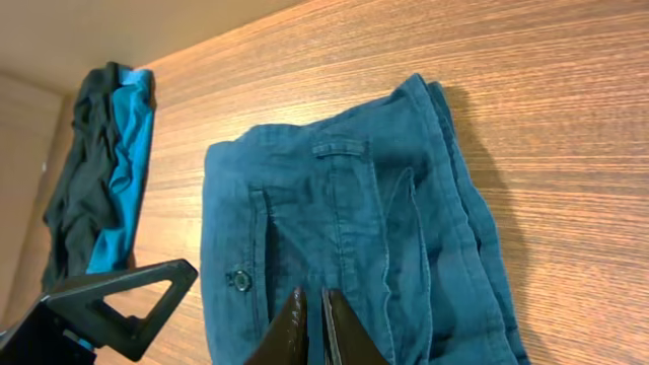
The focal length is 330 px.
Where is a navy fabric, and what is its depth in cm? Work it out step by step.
Location: (346, 208)
Opposite edges: (202, 282), (490, 214)
Apparent size = √((490 − 202)² + (282 − 214)²) = 296 px
Physical size ≈ 22.7 cm
Depth = focal length × physical size ÷ apparent size = 330 × 22.7 ÷ 296 = 25.3 cm
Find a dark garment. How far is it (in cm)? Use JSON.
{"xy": [79, 212], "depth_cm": 54.0}
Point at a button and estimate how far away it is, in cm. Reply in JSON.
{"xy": [241, 278], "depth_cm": 25.0}
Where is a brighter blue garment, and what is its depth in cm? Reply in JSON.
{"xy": [132, 96], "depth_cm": 55.6}
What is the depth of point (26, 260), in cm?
74.0
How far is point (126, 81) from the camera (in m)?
0.604
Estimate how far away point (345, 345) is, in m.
0.061
